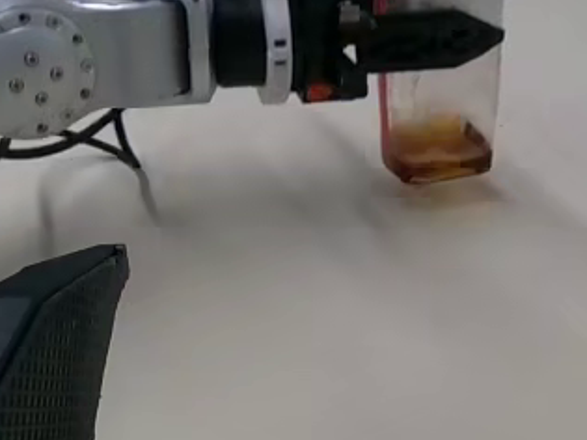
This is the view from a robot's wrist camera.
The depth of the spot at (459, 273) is 35.2 cm.
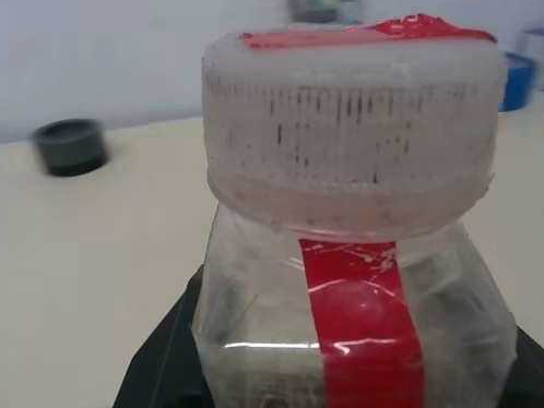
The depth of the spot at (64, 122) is 45.9 cm.
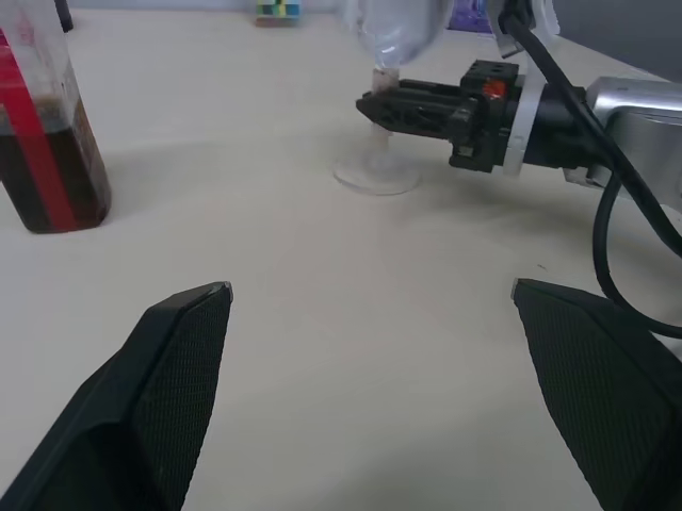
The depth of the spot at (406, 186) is 30.4 cm.
